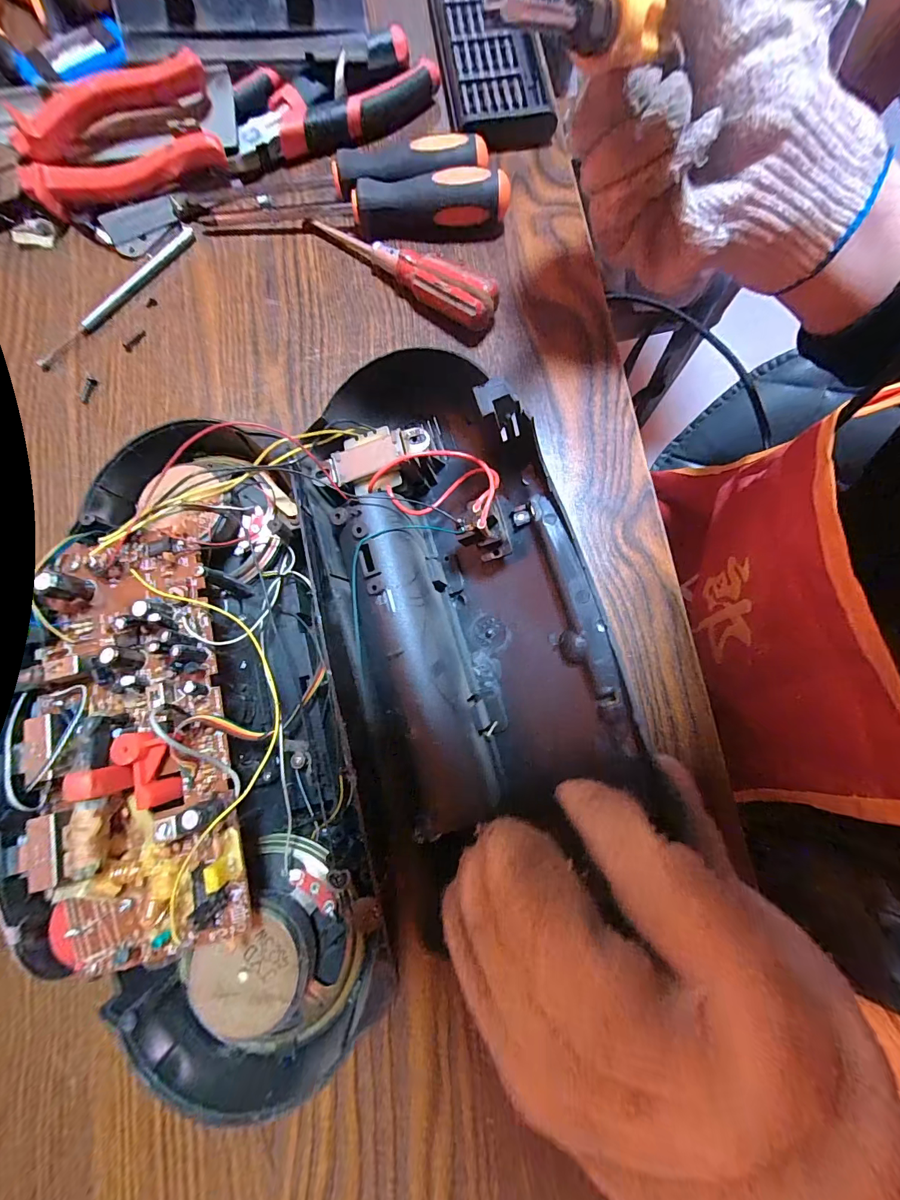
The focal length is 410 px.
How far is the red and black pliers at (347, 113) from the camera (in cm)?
27.9
